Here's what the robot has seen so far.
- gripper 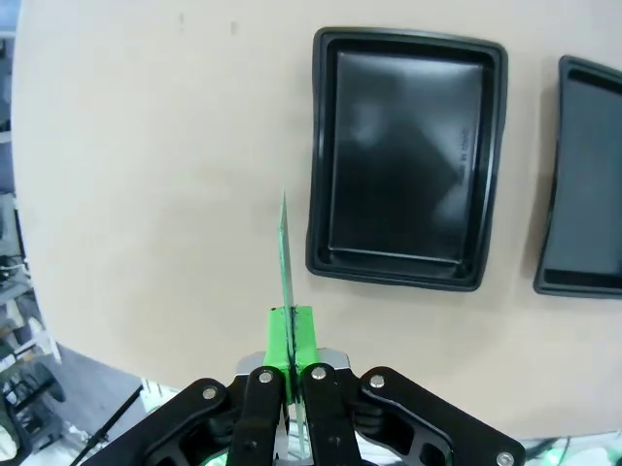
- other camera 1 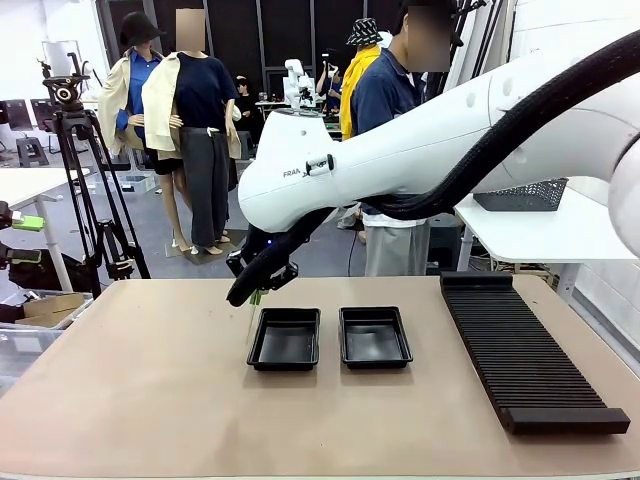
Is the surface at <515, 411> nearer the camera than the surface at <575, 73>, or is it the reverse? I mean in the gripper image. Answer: It looks like the surface at <575, 73> is nearer.
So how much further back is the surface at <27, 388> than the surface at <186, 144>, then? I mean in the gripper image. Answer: Around 1.880 meters deeper.
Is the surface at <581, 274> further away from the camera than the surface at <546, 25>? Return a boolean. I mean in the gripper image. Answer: true
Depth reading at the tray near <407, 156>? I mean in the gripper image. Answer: Estimated at 0.262 meters.
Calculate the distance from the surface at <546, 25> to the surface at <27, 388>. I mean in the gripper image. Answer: About 3.692 meters.
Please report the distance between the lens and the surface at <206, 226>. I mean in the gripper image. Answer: Around 0.319 meters.
